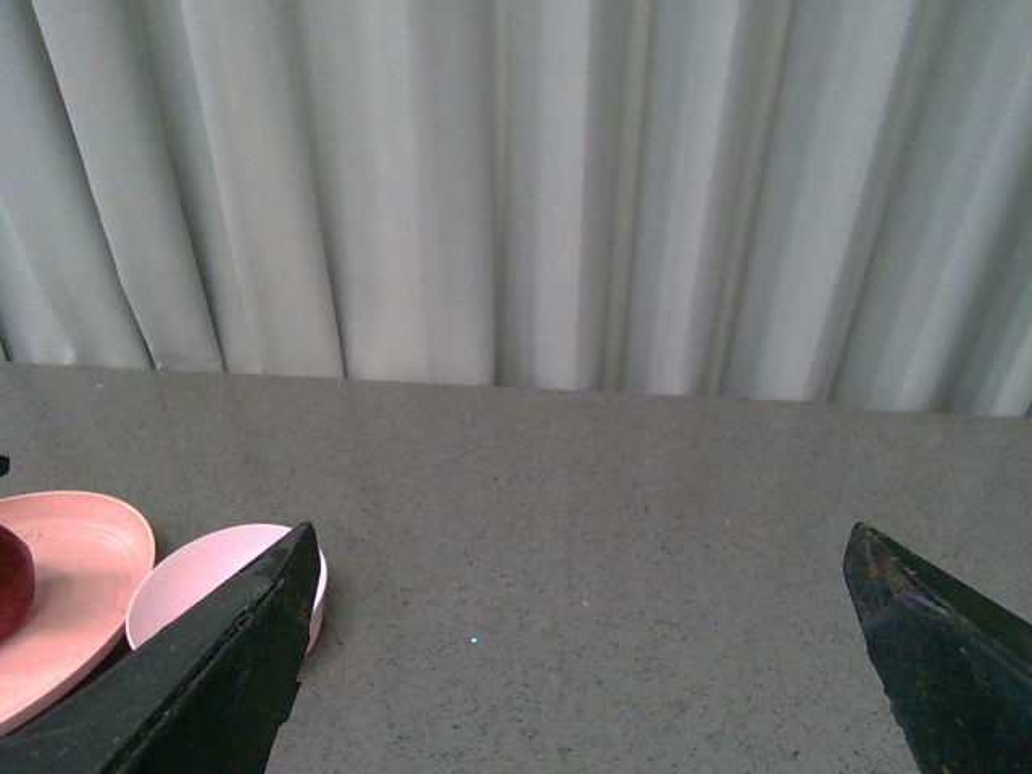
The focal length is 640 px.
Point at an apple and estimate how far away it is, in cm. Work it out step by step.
Location: (16, 557)
Endpoints: (17, 537), (17, 629)
Apparent span = 629 - 537 = 92 px
Actual span ≈ 6.4 cm
Distance = focal length × actual span / apparent span = 640 × 6.4 / 92 = 44.5 cm
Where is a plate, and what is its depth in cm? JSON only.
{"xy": [87, 539], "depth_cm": 50.9}
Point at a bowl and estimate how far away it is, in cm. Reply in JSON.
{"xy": [205, 563], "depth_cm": 44.8}
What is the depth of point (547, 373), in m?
0.74
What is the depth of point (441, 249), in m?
0.65
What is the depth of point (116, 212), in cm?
63.6
